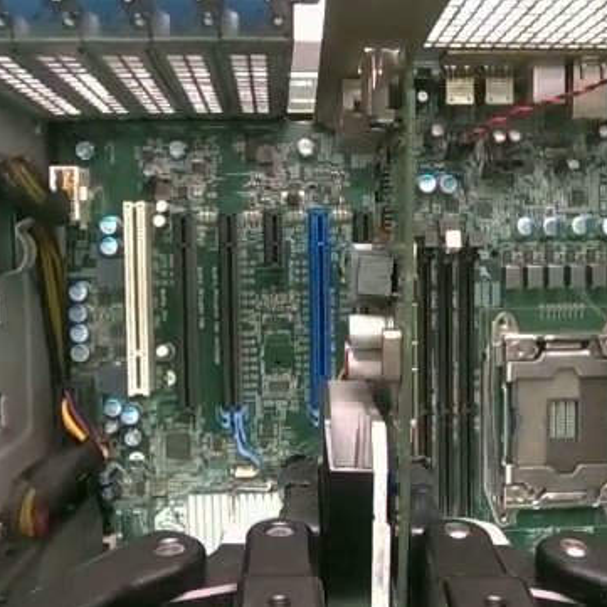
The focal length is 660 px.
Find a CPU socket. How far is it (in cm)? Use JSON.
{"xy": [562, 390], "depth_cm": 31.2}
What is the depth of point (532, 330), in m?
0.312
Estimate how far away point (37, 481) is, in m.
0.236
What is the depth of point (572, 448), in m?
0.313
